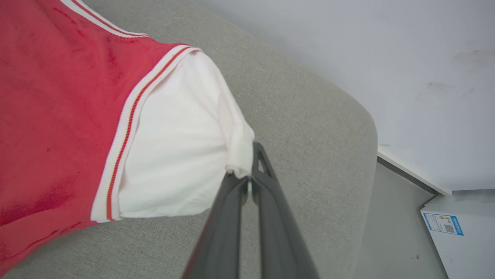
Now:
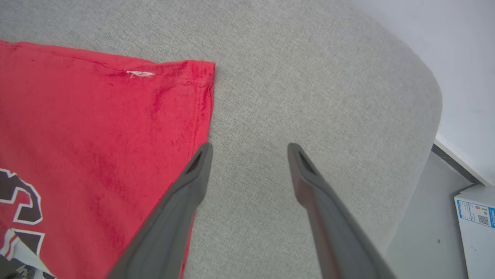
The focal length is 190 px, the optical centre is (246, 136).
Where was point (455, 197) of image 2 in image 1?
[421, 211]
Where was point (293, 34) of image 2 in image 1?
[236, 88]
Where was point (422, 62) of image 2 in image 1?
[351, 100]
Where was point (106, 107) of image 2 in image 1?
[60, 168]
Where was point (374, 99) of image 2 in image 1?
[313, 135]
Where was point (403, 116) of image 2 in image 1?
[341, 147]
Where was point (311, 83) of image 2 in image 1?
[256, 128]
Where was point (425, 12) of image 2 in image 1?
[351, 58]
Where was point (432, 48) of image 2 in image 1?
[363, 85]
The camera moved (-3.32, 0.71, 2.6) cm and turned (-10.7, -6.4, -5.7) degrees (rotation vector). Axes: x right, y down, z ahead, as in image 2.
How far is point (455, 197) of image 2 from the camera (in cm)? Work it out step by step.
Same point in image 1: (421, 211)
Lens distortion: too large to triangulate
Estimated depth ≈ 71.0 cm
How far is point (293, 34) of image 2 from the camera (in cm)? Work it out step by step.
Same point in image 1: (236, 88)
Lens distortion: small
With the camera's turn undone = (236, 88) rotated by (10.7, 6.4, 5.7) degrees = (264, 48)
Parallax in x = 264 - 293 = -29 px
Pixels from centre = 264 - 246 = 18 px
Depth = (focal length * move right - pixels from centre * move ahead) / parallax = (190 * (-3.32) - 18 * 2.6) / (-29) = (-630.8 - 46.8) / (-29) = -677.6 / (-29) = 23.4 cm
